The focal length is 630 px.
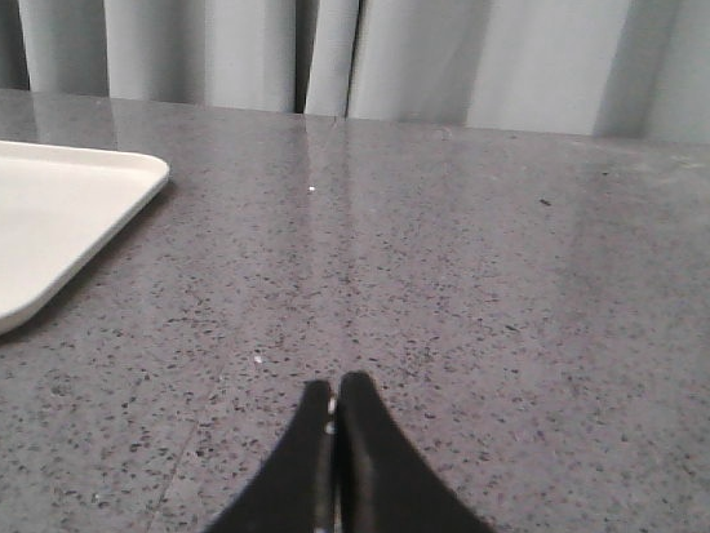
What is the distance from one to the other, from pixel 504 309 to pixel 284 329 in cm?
10.8

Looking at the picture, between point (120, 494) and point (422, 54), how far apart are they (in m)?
0.508

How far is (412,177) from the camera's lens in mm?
476

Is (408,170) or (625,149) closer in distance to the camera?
(408,170)

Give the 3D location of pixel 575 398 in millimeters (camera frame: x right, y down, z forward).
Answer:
(87, 52, 256)

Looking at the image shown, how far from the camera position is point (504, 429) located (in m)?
0.237

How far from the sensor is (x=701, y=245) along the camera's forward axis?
1.304 ft

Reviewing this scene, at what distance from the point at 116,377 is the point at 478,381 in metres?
0.143

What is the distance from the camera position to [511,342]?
28.8cm

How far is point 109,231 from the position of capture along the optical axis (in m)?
0.328

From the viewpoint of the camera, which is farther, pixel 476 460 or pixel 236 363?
pixel 236 363

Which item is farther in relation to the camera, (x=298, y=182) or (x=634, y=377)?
(x=298, y=182)

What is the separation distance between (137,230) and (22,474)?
183 millimetres

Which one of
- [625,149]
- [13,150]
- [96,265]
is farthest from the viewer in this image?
[625,149]

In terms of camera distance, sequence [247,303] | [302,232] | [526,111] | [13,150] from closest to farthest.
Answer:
[247,303] → [302,232] → [13,150] → [526,111]

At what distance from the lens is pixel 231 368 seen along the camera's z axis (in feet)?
0.844

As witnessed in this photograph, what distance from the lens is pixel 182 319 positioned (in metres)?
0.286

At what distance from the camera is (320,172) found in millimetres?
475

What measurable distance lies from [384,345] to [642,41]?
46.3 cm

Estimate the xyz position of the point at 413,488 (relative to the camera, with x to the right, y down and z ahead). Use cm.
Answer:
(0.7, 2.7, 7.7)

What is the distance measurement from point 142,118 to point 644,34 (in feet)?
1.513

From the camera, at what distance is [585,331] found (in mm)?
301

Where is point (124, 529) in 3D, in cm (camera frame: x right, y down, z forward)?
(-6.7, 7.7, 18.7)
